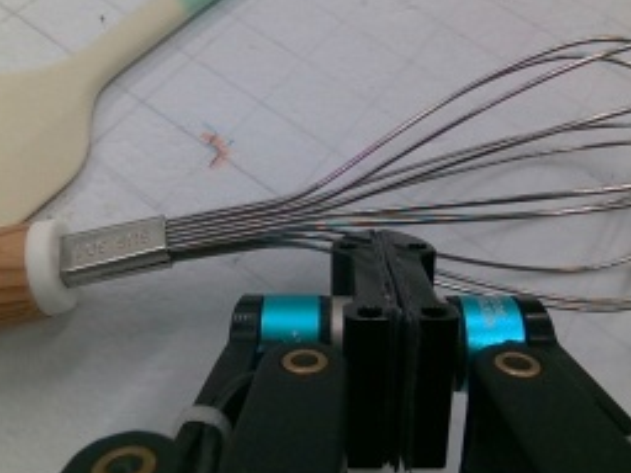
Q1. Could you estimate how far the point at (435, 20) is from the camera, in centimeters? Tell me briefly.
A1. The z-distance from the camera to the point at (435, 20) is 16.3 cm.

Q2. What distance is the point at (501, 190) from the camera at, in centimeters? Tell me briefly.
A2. The point at (501, 190) lies at roughly 13.9 cm from the camera.

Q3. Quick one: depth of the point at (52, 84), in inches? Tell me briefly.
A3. Measured from the camera, the point at (52, 84) is 5.5 in away.

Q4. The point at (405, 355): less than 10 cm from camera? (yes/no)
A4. Yes

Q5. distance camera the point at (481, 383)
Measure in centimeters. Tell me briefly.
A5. The camera is separated from the point at (481, 383) by 6.3 cm.

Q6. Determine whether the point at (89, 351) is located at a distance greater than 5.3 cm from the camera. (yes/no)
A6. Yes

